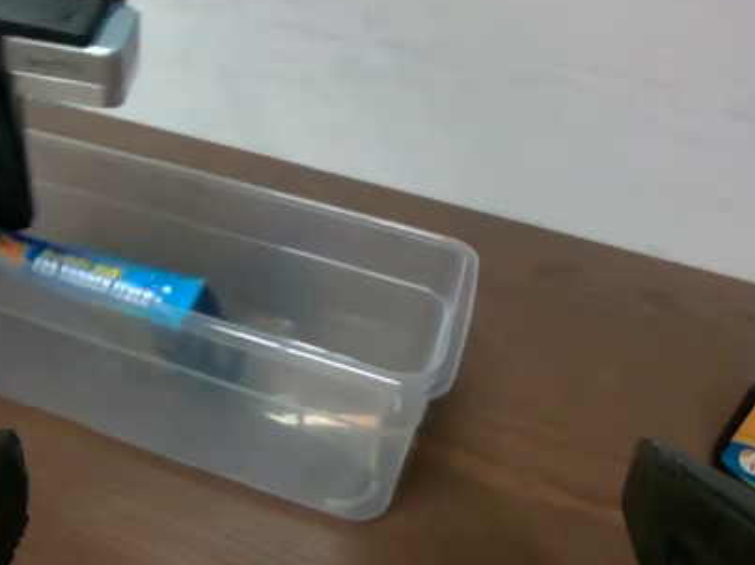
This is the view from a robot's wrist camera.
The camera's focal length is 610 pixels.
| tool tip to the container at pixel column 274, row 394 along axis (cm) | 12.4 |
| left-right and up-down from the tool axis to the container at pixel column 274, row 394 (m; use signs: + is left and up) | 0.020, -0.076 |
